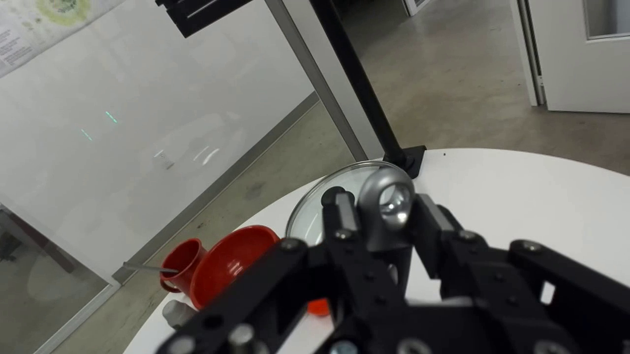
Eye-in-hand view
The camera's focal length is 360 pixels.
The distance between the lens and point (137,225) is 8ft.
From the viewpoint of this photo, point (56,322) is 8ft away.
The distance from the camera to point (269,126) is 10ft.
